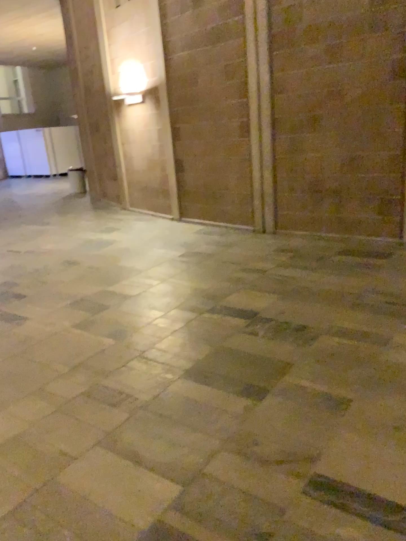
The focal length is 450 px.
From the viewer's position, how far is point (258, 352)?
3.12 m

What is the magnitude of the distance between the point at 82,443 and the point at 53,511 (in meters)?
0.43

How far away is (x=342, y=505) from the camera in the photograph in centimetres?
185

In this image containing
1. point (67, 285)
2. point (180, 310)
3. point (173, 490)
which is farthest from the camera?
point (67, 285)

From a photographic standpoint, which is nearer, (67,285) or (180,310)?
(180,310)

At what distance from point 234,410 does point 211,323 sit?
1157 millimetres

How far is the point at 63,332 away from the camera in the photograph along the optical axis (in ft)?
12.2

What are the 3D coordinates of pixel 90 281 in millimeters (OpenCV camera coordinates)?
(-1202, 179, 4875)

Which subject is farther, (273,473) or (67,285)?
(67,285)

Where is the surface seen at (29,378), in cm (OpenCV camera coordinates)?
(-117, 77, 306)

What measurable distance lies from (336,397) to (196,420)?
80 cm

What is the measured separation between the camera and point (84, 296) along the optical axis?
4.47 metres

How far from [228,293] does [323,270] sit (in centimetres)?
107

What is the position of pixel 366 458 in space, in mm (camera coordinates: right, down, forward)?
(757, 898, 2084)

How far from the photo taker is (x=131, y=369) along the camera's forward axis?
9.98 ft

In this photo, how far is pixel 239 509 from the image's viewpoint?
1.88 m

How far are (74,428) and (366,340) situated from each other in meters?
1.99

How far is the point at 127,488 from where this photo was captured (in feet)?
6.72

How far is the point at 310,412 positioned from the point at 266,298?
1672 millimetres

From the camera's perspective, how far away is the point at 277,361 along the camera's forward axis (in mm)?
2986

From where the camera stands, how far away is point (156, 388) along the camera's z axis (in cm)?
281

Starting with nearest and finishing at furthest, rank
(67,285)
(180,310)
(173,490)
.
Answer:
(173,490) < (180,310) < (67,285)

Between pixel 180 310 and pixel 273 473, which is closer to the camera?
pixel 273 473
